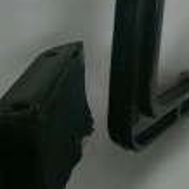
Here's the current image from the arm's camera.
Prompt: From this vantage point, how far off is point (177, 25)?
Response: 13.3 cm

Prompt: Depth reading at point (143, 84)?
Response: 9.5 cm

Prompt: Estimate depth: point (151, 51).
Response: 9.1 cm

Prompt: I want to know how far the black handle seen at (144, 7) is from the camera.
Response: 8.6 cm

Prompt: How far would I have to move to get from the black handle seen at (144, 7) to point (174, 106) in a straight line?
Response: 4.2 cm

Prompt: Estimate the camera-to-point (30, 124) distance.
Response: 7.4 cm

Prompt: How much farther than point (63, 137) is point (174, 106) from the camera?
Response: 3.0 cm

